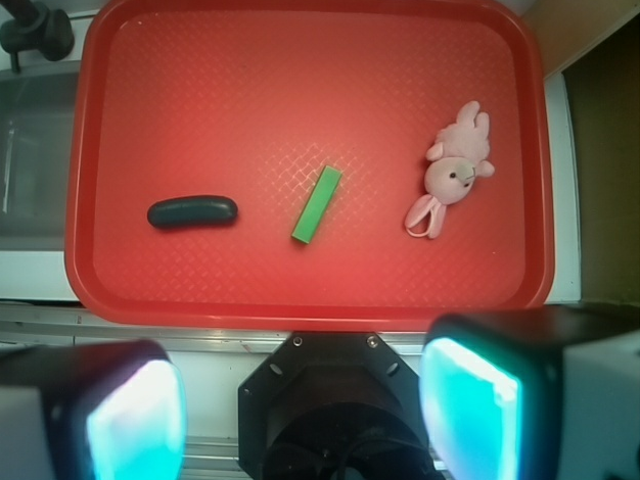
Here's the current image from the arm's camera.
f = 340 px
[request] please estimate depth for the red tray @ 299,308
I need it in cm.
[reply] about 27.1 centimetres
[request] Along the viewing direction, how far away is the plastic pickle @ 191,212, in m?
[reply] about 0.254 metres
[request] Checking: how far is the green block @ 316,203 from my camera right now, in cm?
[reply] about 25.6 centimetres
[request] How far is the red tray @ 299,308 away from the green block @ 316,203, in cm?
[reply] about 8.6 centimetres
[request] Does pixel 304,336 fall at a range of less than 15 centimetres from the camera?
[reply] nope
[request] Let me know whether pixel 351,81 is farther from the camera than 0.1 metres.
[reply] yep
